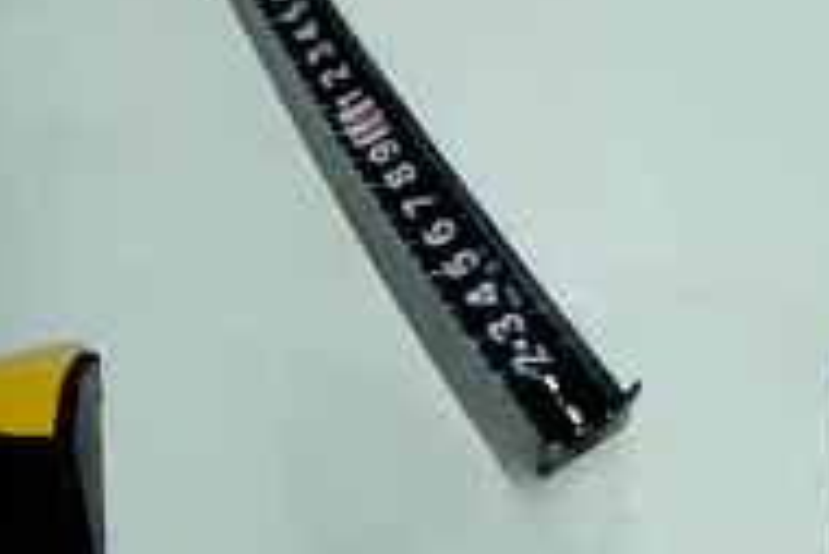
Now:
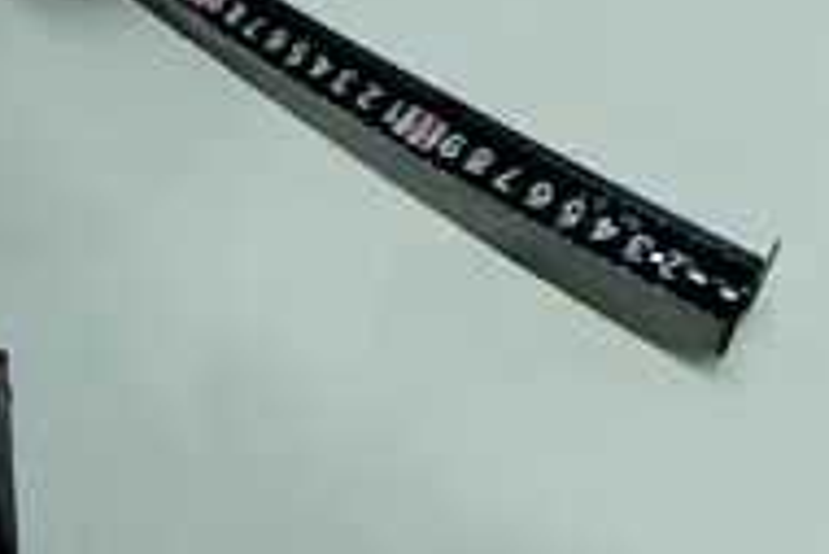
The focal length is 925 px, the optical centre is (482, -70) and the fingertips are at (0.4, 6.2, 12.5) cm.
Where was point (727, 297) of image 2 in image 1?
[570, 418]
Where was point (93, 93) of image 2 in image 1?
out of view
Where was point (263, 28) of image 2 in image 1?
out of view
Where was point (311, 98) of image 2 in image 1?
[284, 60]
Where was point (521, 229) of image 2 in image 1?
[403, 263]
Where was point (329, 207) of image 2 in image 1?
[265, 178]
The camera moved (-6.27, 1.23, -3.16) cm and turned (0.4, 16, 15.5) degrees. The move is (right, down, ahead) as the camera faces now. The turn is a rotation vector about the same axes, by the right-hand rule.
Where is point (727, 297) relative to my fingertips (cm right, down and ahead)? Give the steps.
In image 1: (570, 418)
Lens distortion: noticeable, but triangulation still works here
With the camera's turn undone = (570, 418) rotated by (-0.4, -16, -15.5) degrees = (442, 416)
Disparity in x = 442 - 727 = -285 px
Pixels from centre = 442 - 482 = -40 px
Depth = (focal length * move right - pixels from centre * move ahead) / disparity = (925 * (-6.27) - (-40) * (-3.16)) / (-285) = (-5799.75 - 126.4) / (-285) = -5926.15 / (-285) = 20.8 cm
Right of the camera ≈ 6.0 cm
Down from the camera ≈ 9.0 cm
From the fingertips = (right, down, depth) - fingertips = (6.0, 9.0, 20.8) - (0.4, 6.2, 12.5) = (5.6, 2.8, 8.3) cm
Is that point where the fingertips would close? no
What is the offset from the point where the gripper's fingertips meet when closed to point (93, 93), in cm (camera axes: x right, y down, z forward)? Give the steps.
In image 1: out of view, so can't triangulate
Depth ≈ 27.7 cm
Right of the camera ≈ -12.6 cm
Down from the camera ≈ 5.3 cm
From the fingertips = (right, down, depth) - fingertips = (-12.6, 5.3, 27.7) - (0.4, 6.2, 12.5) = (-13.0, -0.9, 15.2) cm
Is that point where the fingertips would close? no
